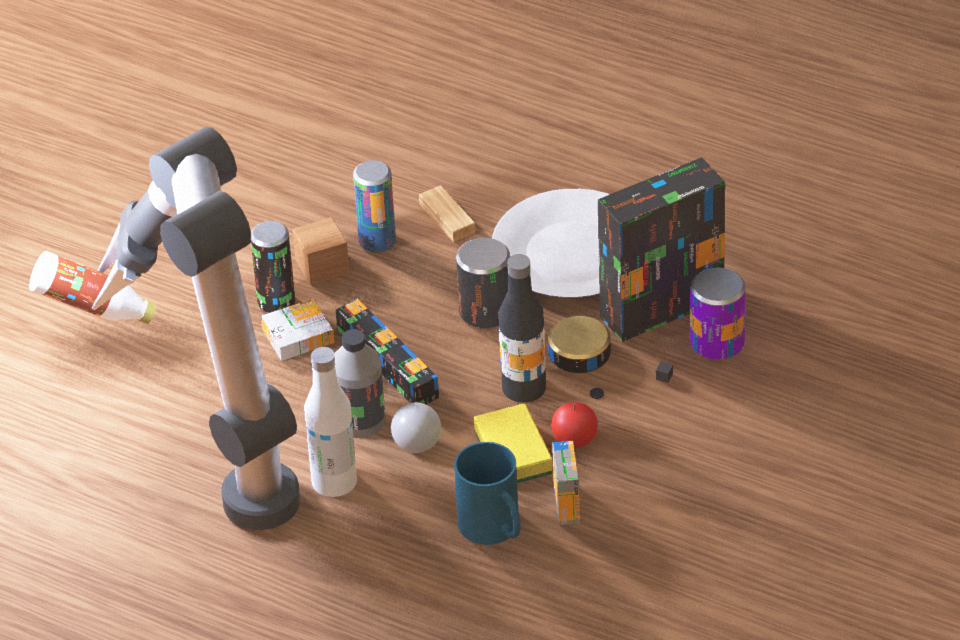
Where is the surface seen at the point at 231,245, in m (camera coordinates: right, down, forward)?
(-0.308, -0.092, 4.645)

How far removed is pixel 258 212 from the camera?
5352mm

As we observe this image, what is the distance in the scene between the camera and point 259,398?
478.0cm

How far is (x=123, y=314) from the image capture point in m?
5.04

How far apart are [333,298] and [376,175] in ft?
0.60

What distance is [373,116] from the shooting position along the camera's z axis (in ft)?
18.03

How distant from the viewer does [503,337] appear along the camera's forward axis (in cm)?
498.4

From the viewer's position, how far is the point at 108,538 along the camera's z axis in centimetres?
489.7

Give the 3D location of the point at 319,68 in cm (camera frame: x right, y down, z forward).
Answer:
(-23.9, -37.5, 558.2)

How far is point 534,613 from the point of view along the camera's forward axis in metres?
4.77

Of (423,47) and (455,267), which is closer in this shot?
(455,267)

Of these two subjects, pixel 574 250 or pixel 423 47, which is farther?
pixel 423 47

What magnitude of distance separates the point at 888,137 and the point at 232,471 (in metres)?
1.14

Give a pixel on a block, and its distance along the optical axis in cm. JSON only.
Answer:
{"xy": [447, 213], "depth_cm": 530.4}

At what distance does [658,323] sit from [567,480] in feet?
1.30

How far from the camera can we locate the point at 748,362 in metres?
5.09

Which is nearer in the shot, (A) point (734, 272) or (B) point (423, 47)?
(A) point (734, 272)

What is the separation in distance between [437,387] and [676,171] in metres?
0.43
